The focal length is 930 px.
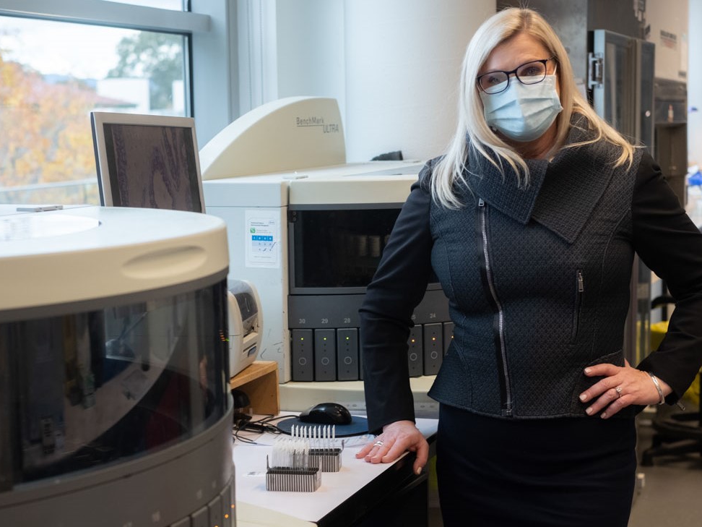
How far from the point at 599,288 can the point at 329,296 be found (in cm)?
71

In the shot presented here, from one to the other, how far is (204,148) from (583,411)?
46.5 inches

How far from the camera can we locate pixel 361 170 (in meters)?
2.39

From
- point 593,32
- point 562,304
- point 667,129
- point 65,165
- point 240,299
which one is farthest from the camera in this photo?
point 667,129

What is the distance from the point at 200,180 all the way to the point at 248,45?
1378 millimetres

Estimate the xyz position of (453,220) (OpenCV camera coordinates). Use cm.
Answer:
(17, -7, 157)

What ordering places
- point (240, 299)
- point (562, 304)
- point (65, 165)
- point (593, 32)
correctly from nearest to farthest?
point (562, 304) → point (240, 299) → point (65, 165) → point (593, 32)

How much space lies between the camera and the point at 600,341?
151cm

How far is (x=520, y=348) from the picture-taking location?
1492mm

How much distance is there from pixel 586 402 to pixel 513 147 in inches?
18.6

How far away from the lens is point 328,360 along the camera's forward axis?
208 centimetres

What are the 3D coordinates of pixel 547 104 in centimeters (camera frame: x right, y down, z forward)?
(33, -27, 158)

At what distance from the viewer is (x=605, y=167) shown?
1.53 m

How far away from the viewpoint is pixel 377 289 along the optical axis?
66.6 inches

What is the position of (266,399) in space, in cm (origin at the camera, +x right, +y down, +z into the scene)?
(-19, 30, 204)

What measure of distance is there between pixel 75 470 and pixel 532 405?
2.80ft

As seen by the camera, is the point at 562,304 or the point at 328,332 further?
the point at 328,332

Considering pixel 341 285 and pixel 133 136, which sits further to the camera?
pixel 341 285

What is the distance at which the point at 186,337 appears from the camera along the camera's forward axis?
96 cm

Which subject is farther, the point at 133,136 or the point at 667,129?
the point at 667,129

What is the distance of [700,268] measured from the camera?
5.16ft

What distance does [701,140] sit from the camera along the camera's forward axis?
24.1 ft

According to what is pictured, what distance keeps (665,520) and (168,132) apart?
233 cm
